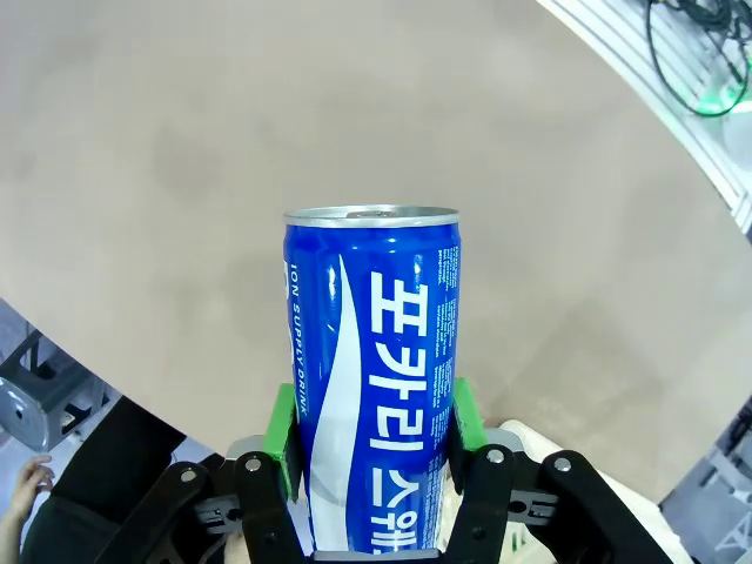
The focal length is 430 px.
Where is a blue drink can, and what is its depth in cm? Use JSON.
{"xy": [371, 270], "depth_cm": 10.2}
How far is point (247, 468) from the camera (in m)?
0.10
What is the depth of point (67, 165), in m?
0.35
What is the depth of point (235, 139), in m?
0.35
